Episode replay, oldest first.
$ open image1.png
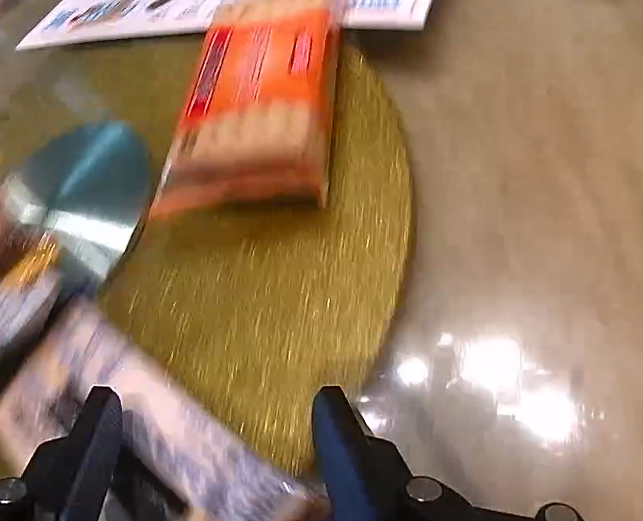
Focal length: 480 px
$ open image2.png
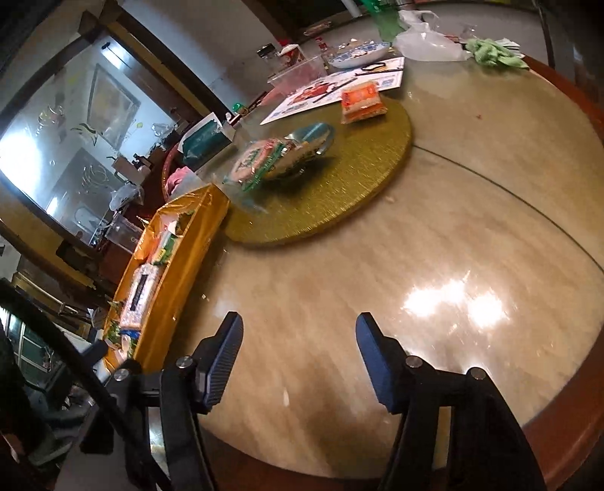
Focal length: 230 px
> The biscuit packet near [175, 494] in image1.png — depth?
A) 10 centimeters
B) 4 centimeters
A)
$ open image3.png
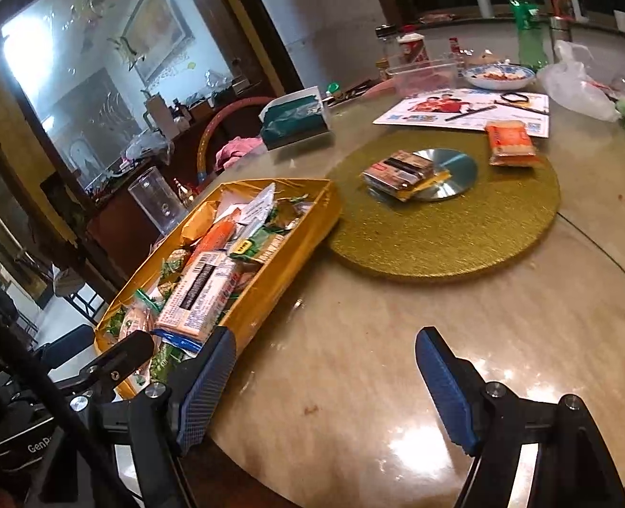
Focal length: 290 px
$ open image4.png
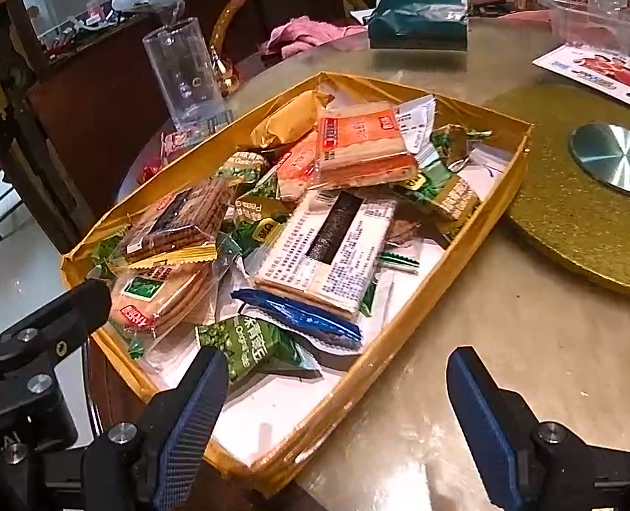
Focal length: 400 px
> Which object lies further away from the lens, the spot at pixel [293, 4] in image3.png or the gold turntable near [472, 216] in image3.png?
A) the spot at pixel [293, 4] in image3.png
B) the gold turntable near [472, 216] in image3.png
A)
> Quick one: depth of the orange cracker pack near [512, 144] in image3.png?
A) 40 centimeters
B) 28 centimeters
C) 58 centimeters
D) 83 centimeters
B)
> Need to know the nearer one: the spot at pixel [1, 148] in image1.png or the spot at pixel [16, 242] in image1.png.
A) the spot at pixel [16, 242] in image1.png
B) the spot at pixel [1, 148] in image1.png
A)
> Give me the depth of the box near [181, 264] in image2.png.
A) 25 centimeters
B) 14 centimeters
A)
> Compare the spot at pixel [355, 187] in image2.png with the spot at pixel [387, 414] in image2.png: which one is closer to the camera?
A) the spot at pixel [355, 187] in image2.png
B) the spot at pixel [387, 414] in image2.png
B)
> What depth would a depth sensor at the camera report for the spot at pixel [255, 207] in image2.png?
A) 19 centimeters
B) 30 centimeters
B)
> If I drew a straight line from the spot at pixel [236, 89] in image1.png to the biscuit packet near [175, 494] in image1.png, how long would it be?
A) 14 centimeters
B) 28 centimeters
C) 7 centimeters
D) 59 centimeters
A)
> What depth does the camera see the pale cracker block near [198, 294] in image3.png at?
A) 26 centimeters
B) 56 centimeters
A)
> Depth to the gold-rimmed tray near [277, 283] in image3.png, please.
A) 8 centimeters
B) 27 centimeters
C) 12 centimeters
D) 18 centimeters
B)
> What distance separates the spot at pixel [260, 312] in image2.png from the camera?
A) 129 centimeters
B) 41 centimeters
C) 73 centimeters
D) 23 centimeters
D)
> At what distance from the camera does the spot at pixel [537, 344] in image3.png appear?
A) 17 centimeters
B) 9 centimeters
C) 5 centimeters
A)
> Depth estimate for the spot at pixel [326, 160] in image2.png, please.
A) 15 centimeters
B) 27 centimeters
B)
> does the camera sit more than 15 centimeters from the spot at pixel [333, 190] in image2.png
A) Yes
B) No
A)
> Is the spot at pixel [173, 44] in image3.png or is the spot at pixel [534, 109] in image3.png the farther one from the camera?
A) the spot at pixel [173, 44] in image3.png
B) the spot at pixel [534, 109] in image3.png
A)
